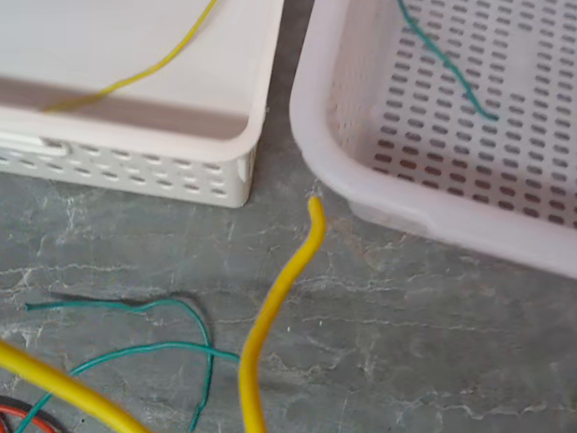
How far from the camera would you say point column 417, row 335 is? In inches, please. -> approx. 10.3 inches
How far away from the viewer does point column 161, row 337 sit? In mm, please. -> approx. 256 millimeters
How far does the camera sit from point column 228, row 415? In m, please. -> approx. 0.242 meters
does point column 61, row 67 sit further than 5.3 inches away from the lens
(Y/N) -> Y
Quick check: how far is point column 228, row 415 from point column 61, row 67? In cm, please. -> approx. 22.5 centimeters
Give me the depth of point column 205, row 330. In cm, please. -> approx. 25.7 centimeters
